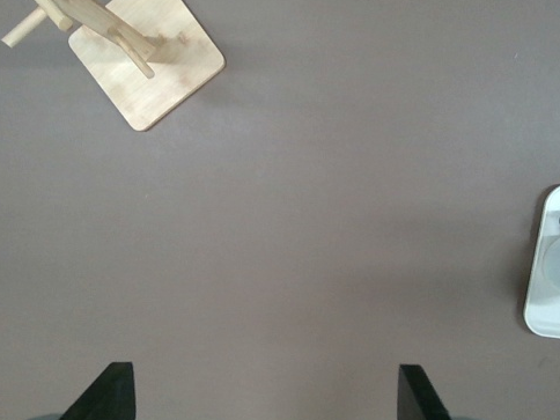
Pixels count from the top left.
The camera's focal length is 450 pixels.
> In this image, which is closer: the point at [375, 179] or the point at [93, 391]? Use a full sentence.
Looking at the point at [375, 179] and the point at [93, 391], the camera sits closer to the point at [93, 391].
> Is the gap between the camera and the point at [418, 8] smaller than 100cm?
yes
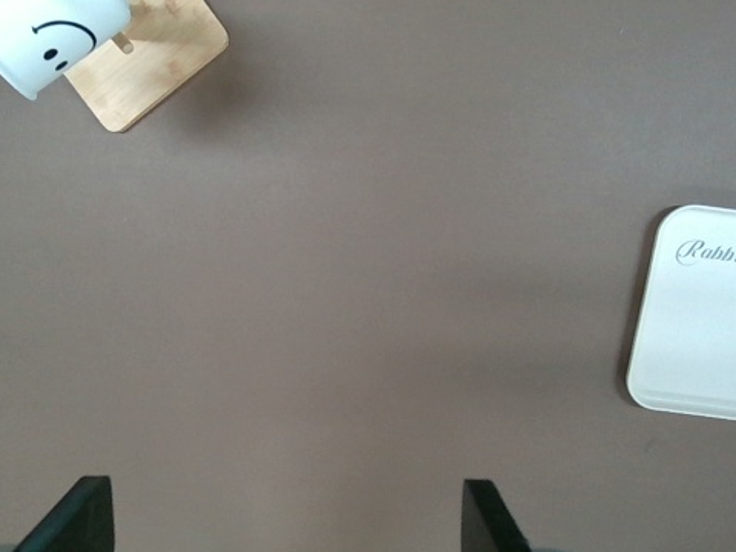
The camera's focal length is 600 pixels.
> Is the gap between the camera and the point at [680, 362] smaller than 100cm?
yes
